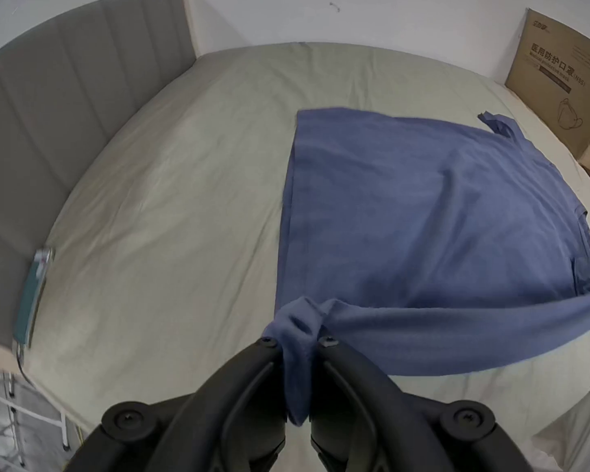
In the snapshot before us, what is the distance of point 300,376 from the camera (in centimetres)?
8.8

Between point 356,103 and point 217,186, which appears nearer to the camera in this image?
point 217,186

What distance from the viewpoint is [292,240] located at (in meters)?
0.23

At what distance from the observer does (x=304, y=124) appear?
34.6cm

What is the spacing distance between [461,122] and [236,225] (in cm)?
49.3

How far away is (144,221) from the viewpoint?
258 mm

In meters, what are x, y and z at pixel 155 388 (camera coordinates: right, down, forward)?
(-0.128, 0.141, 0.158)

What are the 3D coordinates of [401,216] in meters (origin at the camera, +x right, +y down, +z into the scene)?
(0.120, -0.021, 0.244)

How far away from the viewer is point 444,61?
2.260 feet

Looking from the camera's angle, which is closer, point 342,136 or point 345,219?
point 345,219

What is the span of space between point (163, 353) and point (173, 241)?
0.12 m

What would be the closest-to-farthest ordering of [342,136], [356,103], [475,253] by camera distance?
[475,253] < [342,136] < [356,103]

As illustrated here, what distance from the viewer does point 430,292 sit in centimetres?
19.3

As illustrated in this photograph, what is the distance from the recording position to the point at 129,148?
1.177ft

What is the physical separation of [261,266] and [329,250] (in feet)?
0.23

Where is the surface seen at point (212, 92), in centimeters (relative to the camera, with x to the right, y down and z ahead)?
(-19.5, -33.8, 45.5)

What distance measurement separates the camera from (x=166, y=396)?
0.507ft

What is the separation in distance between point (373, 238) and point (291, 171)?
13.4 centimetres

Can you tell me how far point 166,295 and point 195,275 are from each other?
0.04 metres

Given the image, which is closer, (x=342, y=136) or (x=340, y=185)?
(x=340, y=185)

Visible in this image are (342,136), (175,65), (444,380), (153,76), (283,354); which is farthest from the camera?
(175,65)

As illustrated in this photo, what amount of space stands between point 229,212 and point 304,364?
0.20 metres

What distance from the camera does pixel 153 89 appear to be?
1.688ft
